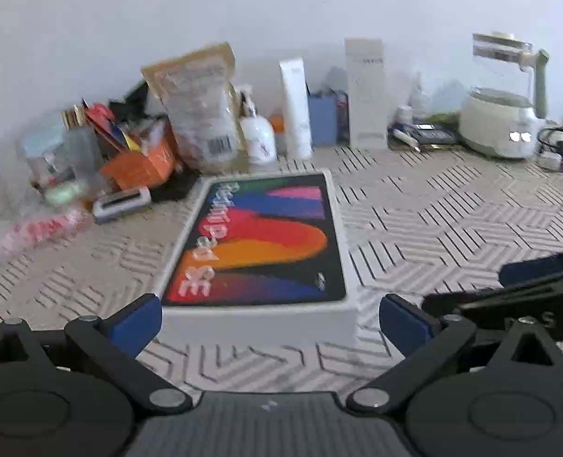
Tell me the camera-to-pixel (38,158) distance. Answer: Estimated at 19.0 in.
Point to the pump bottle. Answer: (259,134)
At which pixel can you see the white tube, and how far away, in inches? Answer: (296,106), 22.6 in
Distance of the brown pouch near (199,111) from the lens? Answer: Roughly 21.3 in from the viewpoint.
